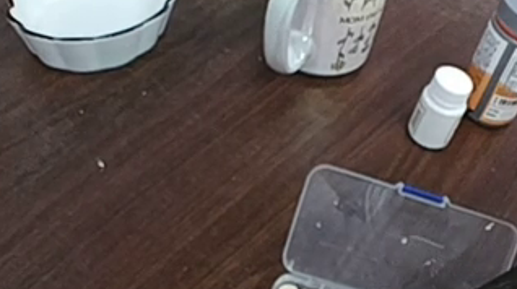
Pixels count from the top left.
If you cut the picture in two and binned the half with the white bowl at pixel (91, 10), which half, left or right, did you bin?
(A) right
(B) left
(B)
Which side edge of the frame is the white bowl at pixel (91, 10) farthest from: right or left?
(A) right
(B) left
(A)
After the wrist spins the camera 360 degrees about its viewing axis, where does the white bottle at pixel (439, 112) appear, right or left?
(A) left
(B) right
(B)
